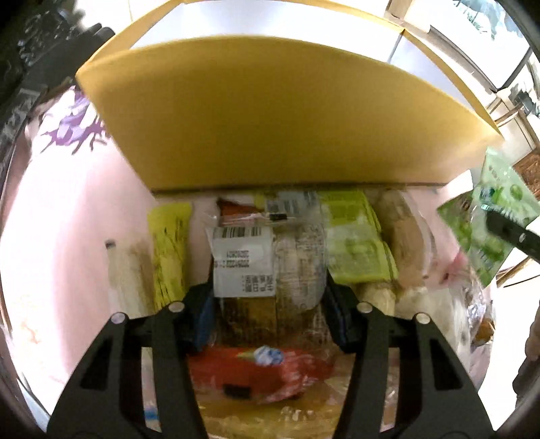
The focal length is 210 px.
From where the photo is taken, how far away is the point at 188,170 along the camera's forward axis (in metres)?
0.124

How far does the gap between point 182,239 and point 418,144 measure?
18.0 cm

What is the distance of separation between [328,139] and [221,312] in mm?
109

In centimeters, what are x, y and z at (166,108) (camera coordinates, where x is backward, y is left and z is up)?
(-7.4, 4.5, 4.7)

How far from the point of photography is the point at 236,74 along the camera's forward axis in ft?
0.214

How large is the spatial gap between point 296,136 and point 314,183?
6.0cm

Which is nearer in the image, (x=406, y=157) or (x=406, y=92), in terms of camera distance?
(x=406, y=92)

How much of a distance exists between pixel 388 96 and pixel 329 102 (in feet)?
0.106

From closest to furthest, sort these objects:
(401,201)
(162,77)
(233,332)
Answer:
(162,77) < (233,332) < (401,201)

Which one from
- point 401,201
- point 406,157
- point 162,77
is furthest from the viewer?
point 401,201

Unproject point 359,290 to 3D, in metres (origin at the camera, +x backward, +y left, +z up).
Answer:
(-0.127, -0.062, -0.052)

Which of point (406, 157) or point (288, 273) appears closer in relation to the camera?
point (288, 273)

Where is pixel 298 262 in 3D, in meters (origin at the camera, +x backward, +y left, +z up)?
(-0.095, -0.013, -0.022)

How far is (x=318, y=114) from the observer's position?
91 mm

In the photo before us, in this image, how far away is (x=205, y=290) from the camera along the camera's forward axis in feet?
0.288

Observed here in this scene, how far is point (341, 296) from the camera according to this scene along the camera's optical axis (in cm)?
8.4

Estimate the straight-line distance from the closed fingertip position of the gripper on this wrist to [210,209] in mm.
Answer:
65

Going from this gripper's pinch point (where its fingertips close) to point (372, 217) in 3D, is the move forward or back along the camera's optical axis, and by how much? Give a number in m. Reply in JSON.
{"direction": "forward", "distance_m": 0.021}

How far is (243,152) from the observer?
0.115 m

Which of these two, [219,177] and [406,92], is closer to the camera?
[406,92]

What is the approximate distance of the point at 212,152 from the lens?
0.110 metres

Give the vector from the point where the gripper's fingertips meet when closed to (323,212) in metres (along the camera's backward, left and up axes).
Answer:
(-0.016, -0.039, 0.036)

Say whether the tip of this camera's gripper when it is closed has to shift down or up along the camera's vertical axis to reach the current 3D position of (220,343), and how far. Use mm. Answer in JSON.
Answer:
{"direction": "down", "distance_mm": 29}

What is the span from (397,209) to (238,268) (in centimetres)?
14.0

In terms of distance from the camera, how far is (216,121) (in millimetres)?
88

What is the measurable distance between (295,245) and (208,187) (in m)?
0.085

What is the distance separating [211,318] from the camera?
83 millimetres
